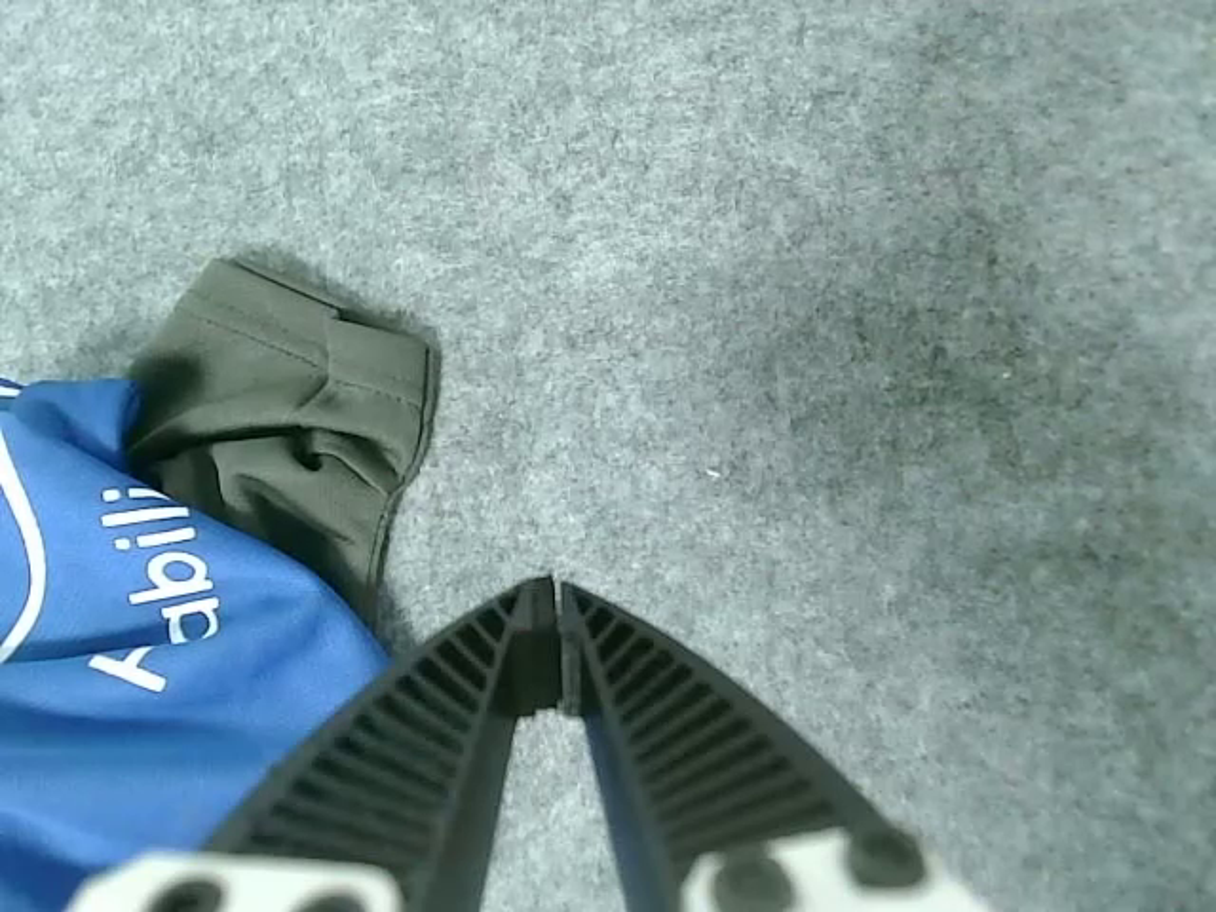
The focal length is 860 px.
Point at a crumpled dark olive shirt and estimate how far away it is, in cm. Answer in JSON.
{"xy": [285, 407], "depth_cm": 22.5}
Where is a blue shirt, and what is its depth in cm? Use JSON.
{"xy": [133, 722], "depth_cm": 20.1}
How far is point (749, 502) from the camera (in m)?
0.218
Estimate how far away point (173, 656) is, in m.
0.204
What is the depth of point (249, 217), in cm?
25.0
